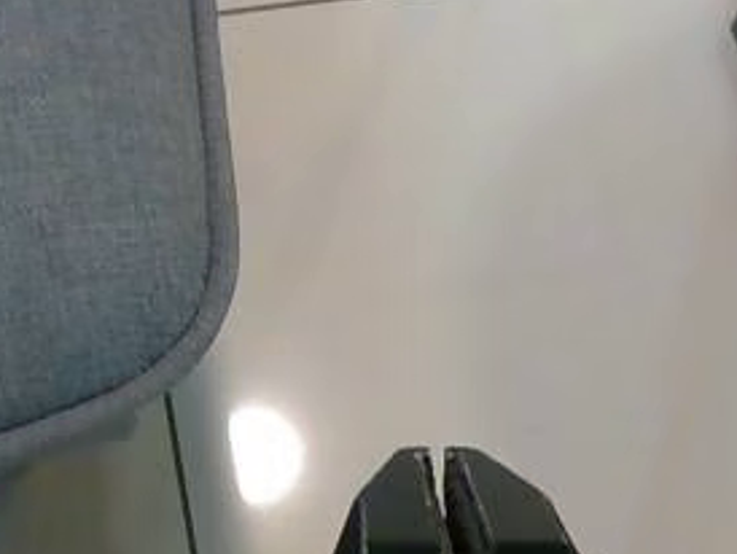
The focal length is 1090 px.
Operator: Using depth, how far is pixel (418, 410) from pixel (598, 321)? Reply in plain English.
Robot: As the crow flies, pixel (418, 410) to pixel (598, 321) is 11.5 cm.
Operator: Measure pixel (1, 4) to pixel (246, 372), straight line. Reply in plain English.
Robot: Pixel (246, 372) lies at a distance from pixel (1, 4) of about 38.4 cm.
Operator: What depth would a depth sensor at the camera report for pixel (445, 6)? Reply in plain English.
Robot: From the viewpoint of this photo, pixel (445, 6) is 65.5 cm away.
